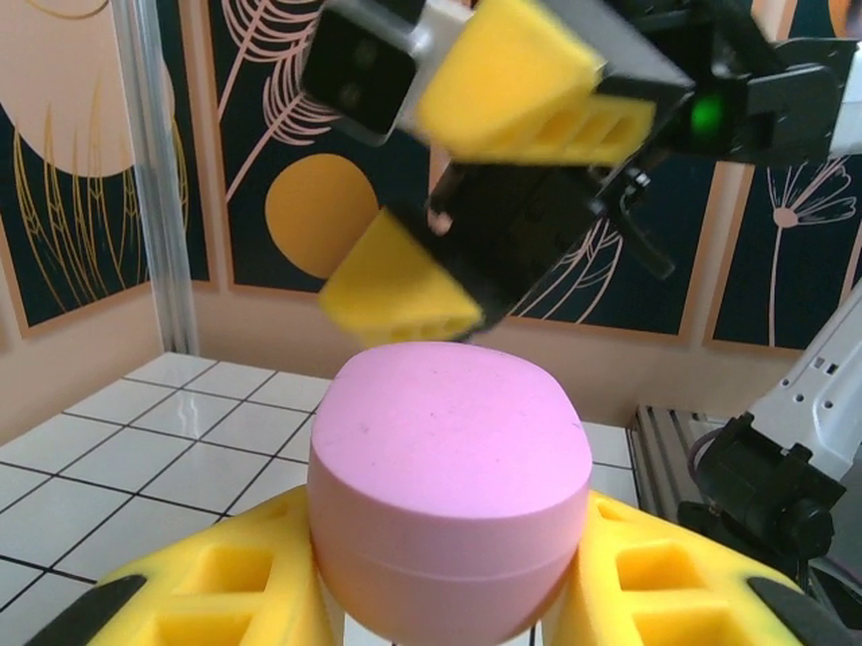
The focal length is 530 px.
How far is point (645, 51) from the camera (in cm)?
13.1
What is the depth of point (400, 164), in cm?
71.6
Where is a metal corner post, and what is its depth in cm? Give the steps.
Location: (136, 81)
Endpoints: (136, 179), (176, 174)
Apparent span = sqrt((176 - 136)**2 + (179 - 174)**2) = 40 px
True span ~ 5.7 cm
Depth = focal length * true span / apparent span = 530 * 5.7 / 40 = 75.5 cm
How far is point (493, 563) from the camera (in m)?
0.06
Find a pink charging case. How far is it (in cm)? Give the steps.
Location: (450, 467)
Endpoints: (307, 484), (585, 506)
Apparent span = sqrt((585 - 307)**2 + (506 - 484)**2) = 279 px
True span ~ 3.5 cm
Depth = focal length * true span / apparent span = 530 * 3.5 / 279 = 6.6 cm
